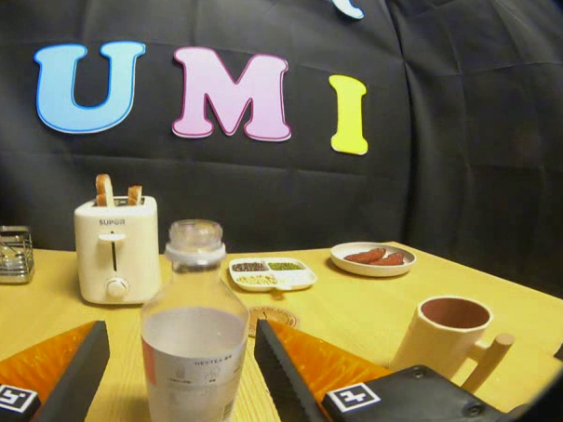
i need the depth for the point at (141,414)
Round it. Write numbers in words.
twenty centimetres
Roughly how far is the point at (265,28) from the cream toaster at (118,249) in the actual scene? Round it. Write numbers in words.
eighty-eight centimetres
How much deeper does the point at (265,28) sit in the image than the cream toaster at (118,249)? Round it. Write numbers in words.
forty-four centimetres
